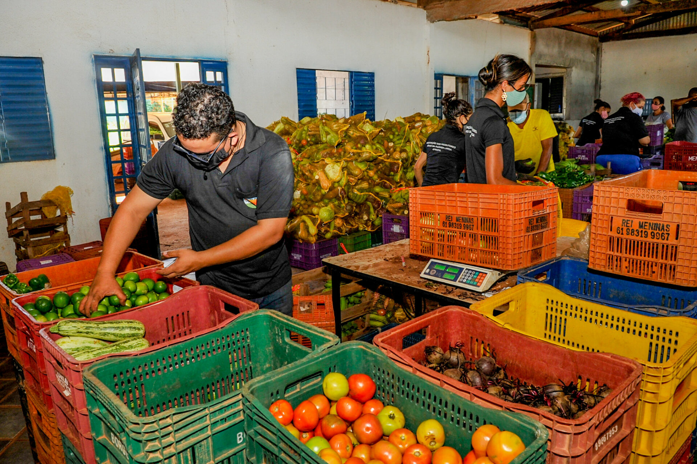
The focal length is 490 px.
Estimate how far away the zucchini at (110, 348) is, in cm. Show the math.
Endpoints: (72, 356), (148, 341)
True size ~ 31.7 cm
Size in the image = sqrt((148 - 72)**2 + (356 - 341)**2) = 77 px
Distance from the camera = focal length * true size / size in the image = 490 * 31.7 / 77 = 201.7 cm
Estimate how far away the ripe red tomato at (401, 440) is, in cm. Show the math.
Endpoints: (393, 430), (410, 445)
True size ~ 7.0 cm
Size in the image = sqrt((410 - 393)**2 + (445 - 430)**2) = 23 px
Distance from the camera = focal length * true size / size in the image = 490 * 7.0 / 23 = 149.1 cm
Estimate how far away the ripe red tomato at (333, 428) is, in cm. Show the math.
Endpoints: (321, 432), (345, 421)
True size ~ 8.4 cm
Size in the image = sqrt((345 - 321)**2 + (432 - 421)**2) = 26 px
Distance from the camera = focal length * true size / size in the image = 490 * 8.4 / 26 = 158.3 cm
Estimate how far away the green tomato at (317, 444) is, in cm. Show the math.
Endpoints: (309, 448), (326, 439)
True size ~ 5.9 cm
Size in the image = sqrt((326 - 309)**2 + (448 - 439)**2) = 19 px
Distance from the camera = focal length * true size / size in the image = 490 * 5.9 / 19 = 152.2 cm
